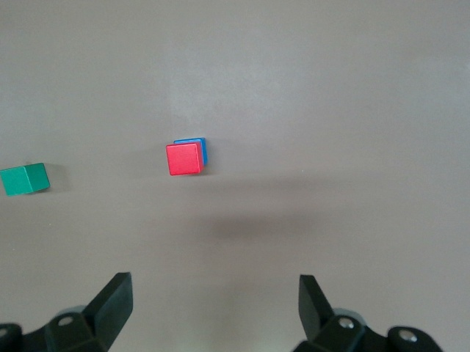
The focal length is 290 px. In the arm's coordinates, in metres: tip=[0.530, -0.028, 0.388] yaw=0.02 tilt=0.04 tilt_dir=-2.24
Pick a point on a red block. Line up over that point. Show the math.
Red block: pixel (185, 157)
Spot straight below the gripper: (234, 178)
Offset right in the image ≈ -0.074 m
Offset up in the image ≈ 0.050 m
Image right, in the arm's axes = (cos(yaw), sin(yaw)) = (cos(0.02), sin(0.02)) = (1.000, 0.020)
Image up, in the arm's axes = (-sin(yaw), cos(yaw)) = (-0.020, 1.000)
Move = offset right × image right + offset up × image up = -0.074 × (1.000, 0.020) + 0.050 × (-0.020, 1.000) = (-0.075, 0.049) m
Goal = tip + move = (0.530, -0.028) + (-0.075, 0.049) = (0.455, 0.021) m
Length of the move = √((-0.075)² + 0.049²) = 0.090 m
Lined up to begin with (within 0.02 m)? 0.090 ≥ 0.02, so no
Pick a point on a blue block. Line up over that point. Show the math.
Blue block: pixel (189, 139)
Spot straight below the gripper: (234, 178)
Offset right in the image ≈ -0.075 m
Offset up in the image ≈ 0.078 m
Image right, in the arm's axes = (cos(yaw), sin(yaw)) = (cos(0.02), sin(0.02)) = (1.000, 0.020)
Image up, in the arm's axes = (-sin(yaw), cos(yaw)) = (-0.020, 1.000)
Move = offset right × image right + offset up × image up = -0.075 × (1.000, 0.020) + 0.078 × (-0.020, 1.000) = (-0.077, 0.076) m
Goal = tip + move = (0.530, -0.028) + (-0.077, 0.076) = (0.453, 0.048) m
Length of the move = √((-0.077)² + 0.076²) = 0.108 m
Lined up to begin with (within 0.02 m)? 0.108 ≥ 0.02, so no
